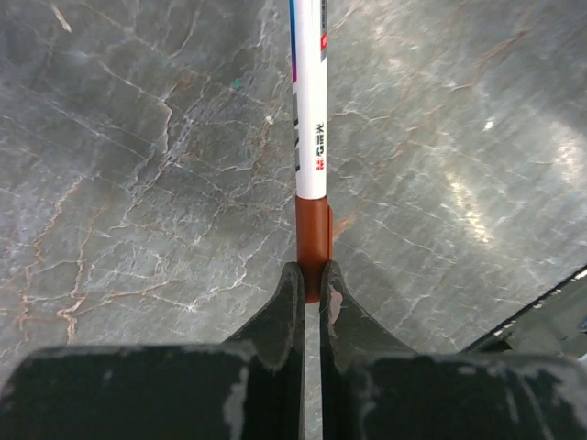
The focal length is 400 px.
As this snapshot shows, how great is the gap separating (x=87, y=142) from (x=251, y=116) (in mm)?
59

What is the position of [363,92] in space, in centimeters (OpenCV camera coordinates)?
(2.9, -5.2, 16.0)

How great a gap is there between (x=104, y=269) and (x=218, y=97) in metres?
0.089

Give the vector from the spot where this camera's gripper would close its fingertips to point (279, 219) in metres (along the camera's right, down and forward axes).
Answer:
(-0.014, -0.019, 0.035)

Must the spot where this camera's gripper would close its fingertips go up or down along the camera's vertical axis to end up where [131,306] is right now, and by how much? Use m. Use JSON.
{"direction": "down", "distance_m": 0.021}

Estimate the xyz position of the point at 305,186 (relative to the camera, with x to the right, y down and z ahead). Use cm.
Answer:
(0.4, -1.1, 12.8)

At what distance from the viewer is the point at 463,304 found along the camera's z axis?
255 mm

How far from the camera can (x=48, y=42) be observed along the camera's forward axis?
12.7cm

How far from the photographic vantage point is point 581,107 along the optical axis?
19.3 cm

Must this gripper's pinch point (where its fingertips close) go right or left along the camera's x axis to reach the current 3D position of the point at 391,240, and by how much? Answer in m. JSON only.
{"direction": "right", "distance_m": 0.044}

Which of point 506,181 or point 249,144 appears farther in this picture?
point 506,181

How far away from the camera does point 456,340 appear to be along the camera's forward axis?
276mm

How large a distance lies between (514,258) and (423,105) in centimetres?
13.4

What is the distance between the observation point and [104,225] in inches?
6.48

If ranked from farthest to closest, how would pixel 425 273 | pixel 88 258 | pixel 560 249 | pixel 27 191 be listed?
pixel 560 249, pixel 425 273, pixel 88 258, pixel 27 191

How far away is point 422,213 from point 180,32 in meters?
0.139

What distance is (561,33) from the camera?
0.168 meters

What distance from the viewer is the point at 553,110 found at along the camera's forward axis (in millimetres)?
190

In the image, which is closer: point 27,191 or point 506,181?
point 27,191

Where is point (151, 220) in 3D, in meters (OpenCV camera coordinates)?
(-0.058, 0.000, 0.168)

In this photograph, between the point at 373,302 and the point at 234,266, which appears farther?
the point at 373,302

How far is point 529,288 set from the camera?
26.6cm

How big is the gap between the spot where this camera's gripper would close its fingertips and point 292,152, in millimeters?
52

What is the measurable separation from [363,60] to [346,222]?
7.6 cm

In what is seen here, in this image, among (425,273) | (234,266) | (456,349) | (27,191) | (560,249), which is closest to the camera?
(27,191)

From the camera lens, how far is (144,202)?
16.3 cm
